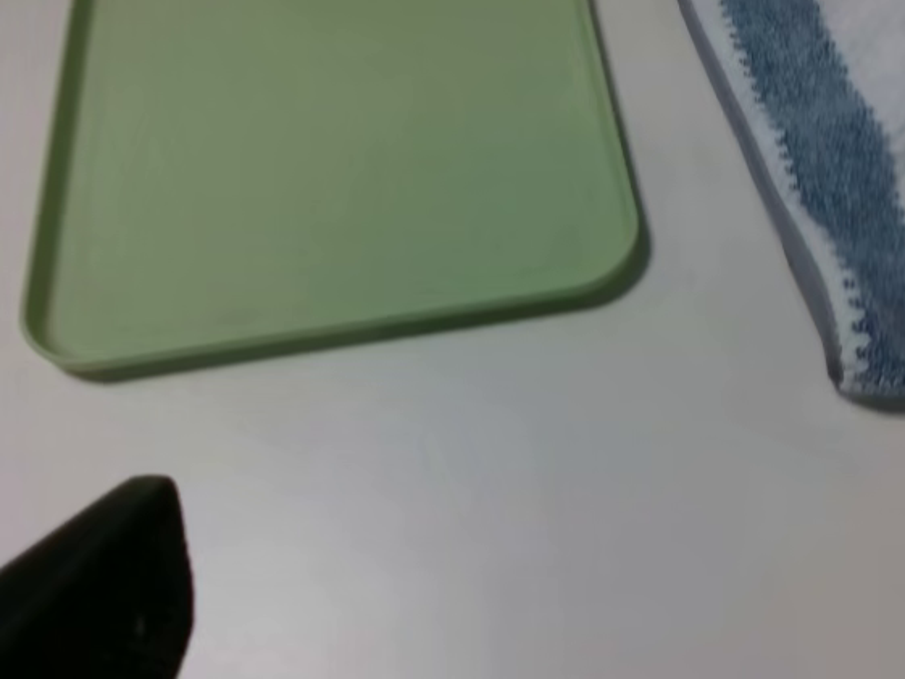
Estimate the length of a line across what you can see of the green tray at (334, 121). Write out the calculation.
Physical span ≈ 26.9 cm
Edges: (52, 141), (620, 141)
Apparent span = 620 - 52 = 568 px
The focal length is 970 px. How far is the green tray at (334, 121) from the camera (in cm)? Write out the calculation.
Depth = focal length × physical span / apparent span = 970 × 26.9 / 568 = 45.9 cm
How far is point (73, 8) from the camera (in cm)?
51.4
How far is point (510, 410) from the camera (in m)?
0.387
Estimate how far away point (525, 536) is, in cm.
36.1
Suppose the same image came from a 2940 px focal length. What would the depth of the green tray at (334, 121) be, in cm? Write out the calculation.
Depth = focal length × physical span / apparent span = 2940 × 26.9 / 568 = 139.2 cm
